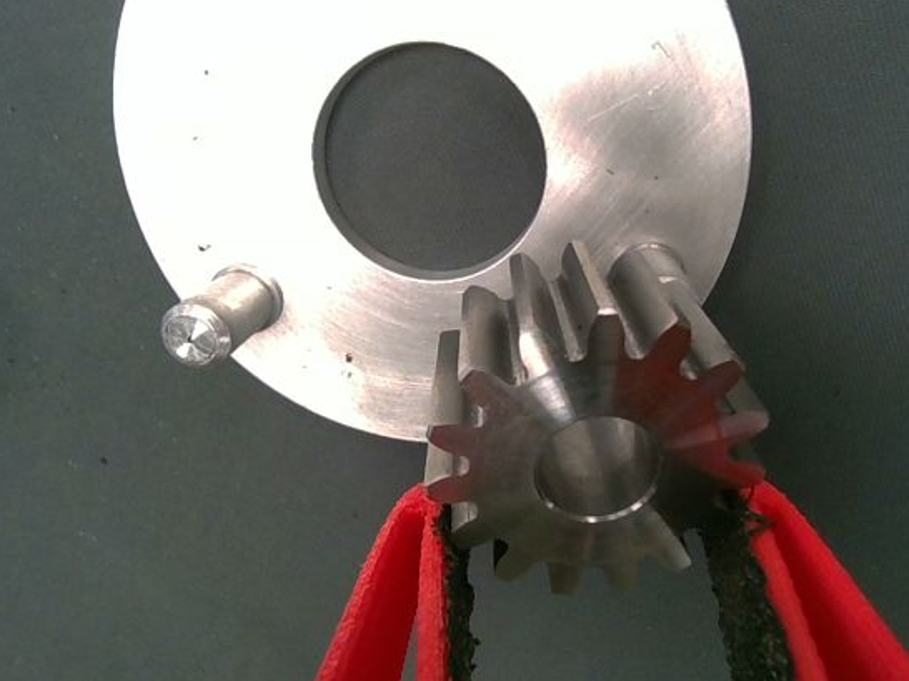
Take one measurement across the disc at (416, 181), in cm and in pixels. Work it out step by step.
Real size ≈ 13.4 cm
Edges: (127, 181), (746, 181)
Size in the image = 746 - 127 = 619 px
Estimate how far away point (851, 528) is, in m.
0.178
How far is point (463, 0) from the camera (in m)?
0.124
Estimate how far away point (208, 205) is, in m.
0.140
